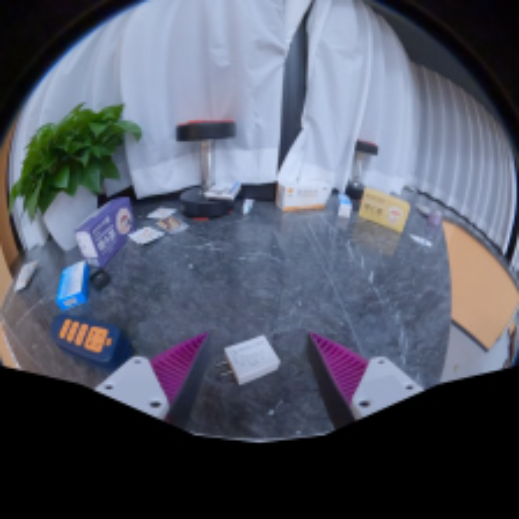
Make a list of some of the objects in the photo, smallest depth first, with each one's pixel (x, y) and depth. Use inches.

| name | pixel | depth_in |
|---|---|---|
| white power adapter | [249, 360] | 8.1 |
| purple box | [105, 232] | 13.7 |
| white packet | [144, 235] | 17.7 |
| black round stool | [193, 202] | 20.2 |
| white packet | [158, 214] | 21.7 |
| yellow box | [378, 207] | 22.7 |
| white orange box | [300, 195] | 23.7 |
| small white blue box | [344, 202] | 24.1 |
| black round stool | [355, 188] | 30.9 |

